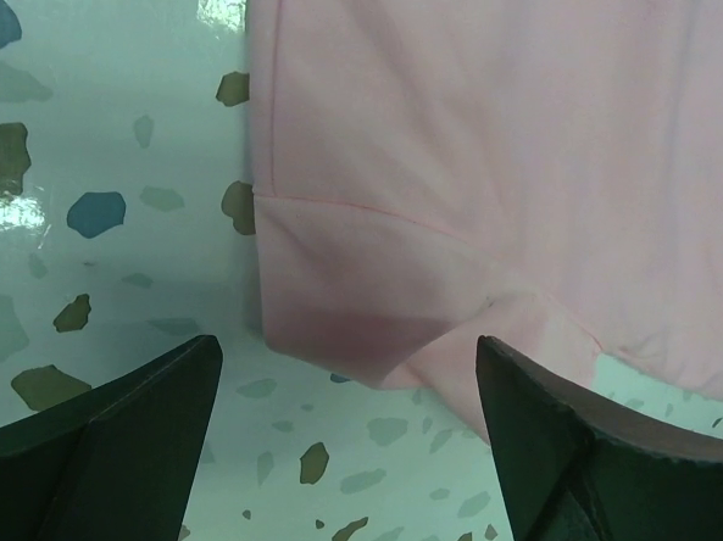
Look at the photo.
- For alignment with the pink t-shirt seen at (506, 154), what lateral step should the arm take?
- Right by 5.9 cm.
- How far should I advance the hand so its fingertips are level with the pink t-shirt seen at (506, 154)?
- 6.9 cm.
